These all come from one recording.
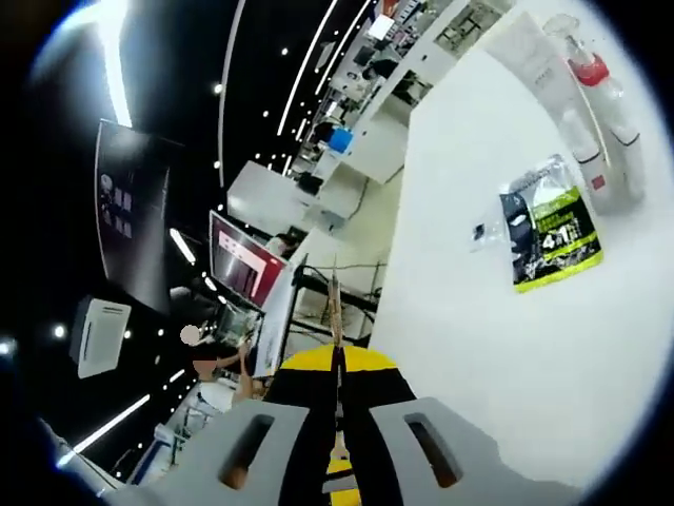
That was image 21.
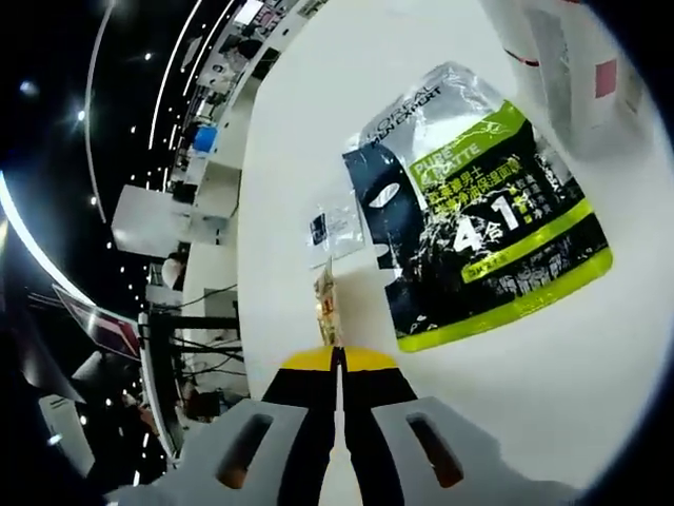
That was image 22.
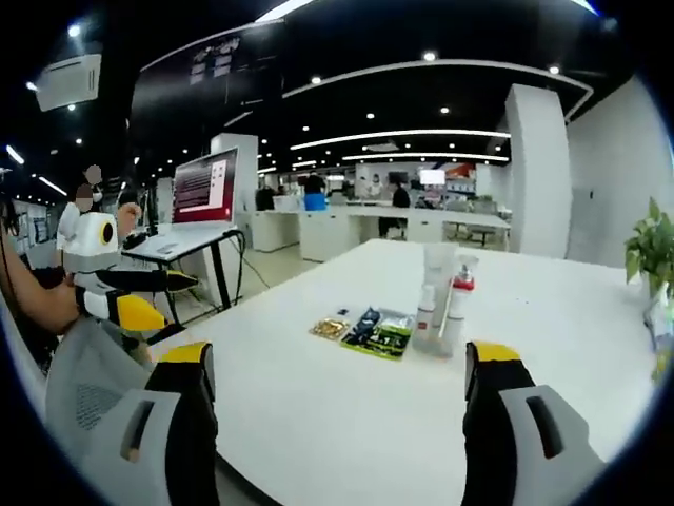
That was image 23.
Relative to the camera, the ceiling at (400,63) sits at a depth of 2.1 meters.
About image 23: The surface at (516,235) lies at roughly 2.1 meters from the camera.
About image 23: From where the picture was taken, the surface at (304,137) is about 5.2 meters away.
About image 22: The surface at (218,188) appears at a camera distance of 3.2 meters.
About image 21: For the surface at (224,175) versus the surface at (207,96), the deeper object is the surface at (224,175).
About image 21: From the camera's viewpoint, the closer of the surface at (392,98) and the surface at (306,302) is the surface at (306,302).
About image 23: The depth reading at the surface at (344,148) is 5.4 meters.
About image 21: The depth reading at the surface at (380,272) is 2.2 meters.
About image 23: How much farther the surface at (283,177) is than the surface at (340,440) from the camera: 5.1 meters.
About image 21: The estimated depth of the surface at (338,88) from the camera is 4.6 meters.
